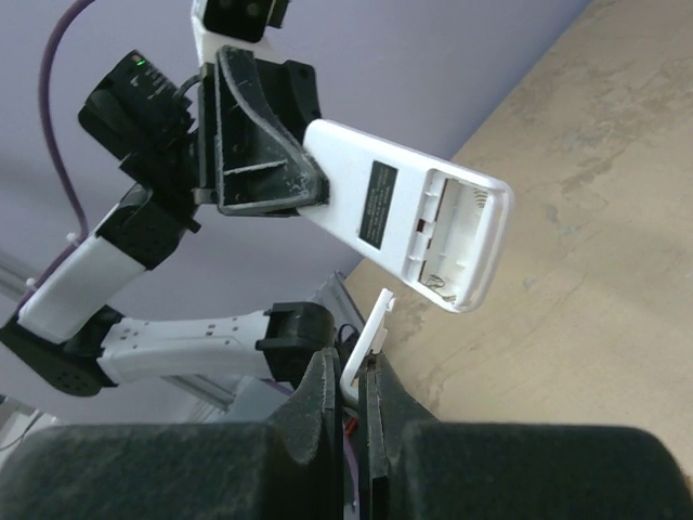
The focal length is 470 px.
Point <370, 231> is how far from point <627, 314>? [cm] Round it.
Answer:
About 29 centimetres apart.
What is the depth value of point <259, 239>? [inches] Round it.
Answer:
About 31 inches.
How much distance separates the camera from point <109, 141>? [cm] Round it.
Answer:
Approximately 36 centimetres.
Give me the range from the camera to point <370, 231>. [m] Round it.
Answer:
It's 0.21 metres away.
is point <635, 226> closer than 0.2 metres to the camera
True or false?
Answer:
false
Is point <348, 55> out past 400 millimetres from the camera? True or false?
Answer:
true
